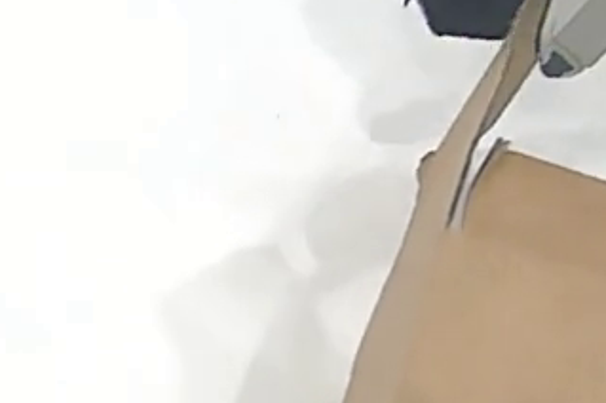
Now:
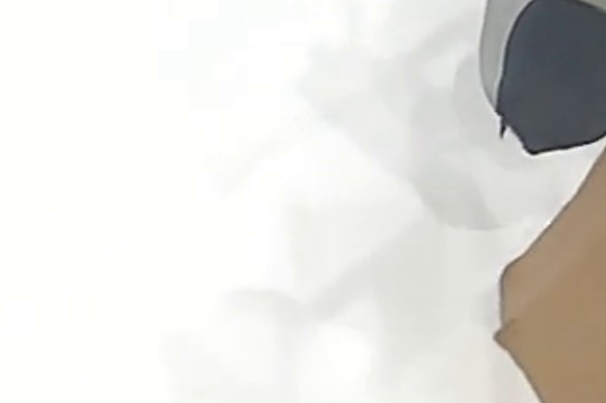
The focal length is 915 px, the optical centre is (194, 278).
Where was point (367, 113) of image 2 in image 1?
[361, 100]
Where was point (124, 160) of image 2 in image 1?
[113, 159]
